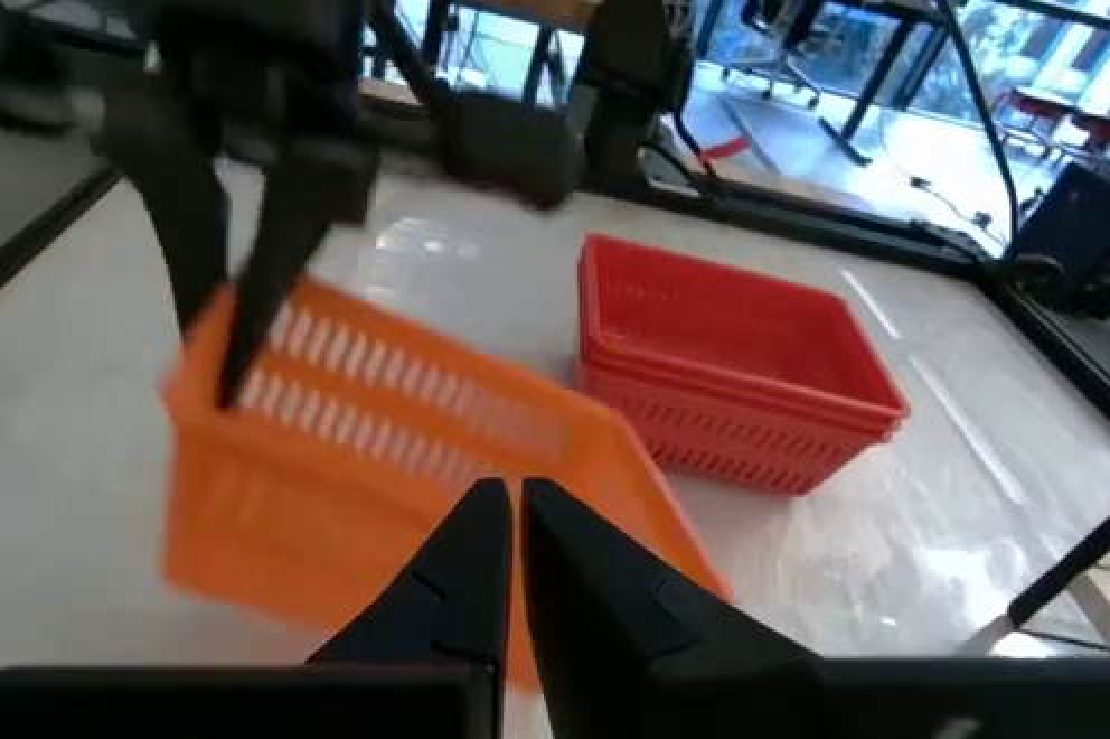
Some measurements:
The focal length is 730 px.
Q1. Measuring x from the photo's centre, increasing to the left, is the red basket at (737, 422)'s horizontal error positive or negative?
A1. negative

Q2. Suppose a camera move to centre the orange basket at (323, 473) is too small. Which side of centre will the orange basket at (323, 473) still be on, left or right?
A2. left

